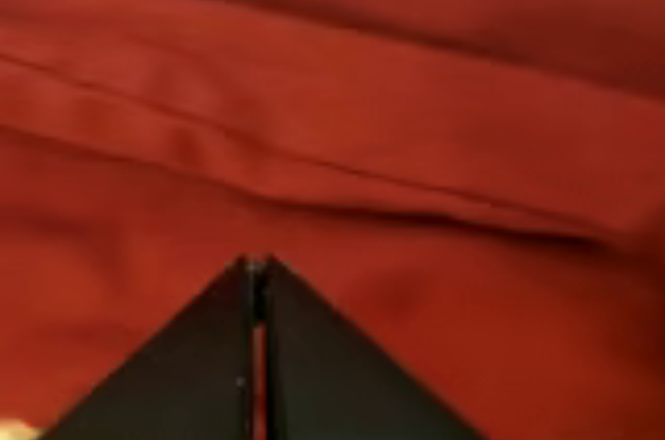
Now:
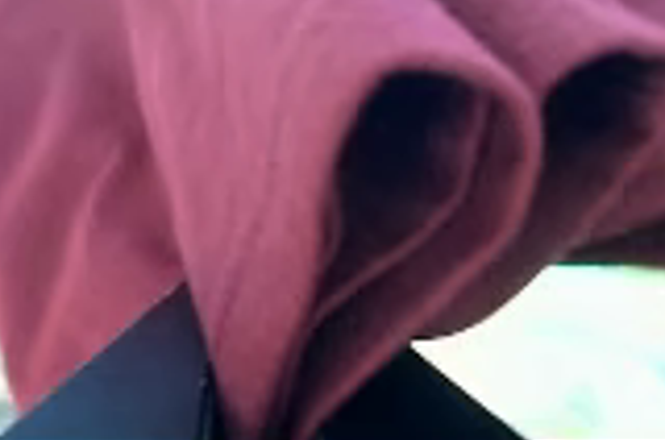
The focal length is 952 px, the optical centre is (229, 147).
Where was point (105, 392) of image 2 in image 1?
on the gripper
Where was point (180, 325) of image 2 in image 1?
on the gripper
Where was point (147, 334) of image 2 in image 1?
on the gripper
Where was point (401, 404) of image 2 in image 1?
on the gripper
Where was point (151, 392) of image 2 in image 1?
on the gripper
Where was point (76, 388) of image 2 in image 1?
on the gripper
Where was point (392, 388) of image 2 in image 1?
on the gripper
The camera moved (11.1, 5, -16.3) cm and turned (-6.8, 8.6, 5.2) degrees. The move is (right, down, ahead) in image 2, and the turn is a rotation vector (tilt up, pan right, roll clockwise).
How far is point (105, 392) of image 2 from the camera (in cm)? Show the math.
Match in image 1: it moves with the camera, so can't triangulate
Estimated depth ≈ 11.3 cm
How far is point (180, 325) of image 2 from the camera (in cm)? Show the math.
Match in image 1: it moves with the camera, so can't triangulate
Estimated depth ≈ 13.3 cm
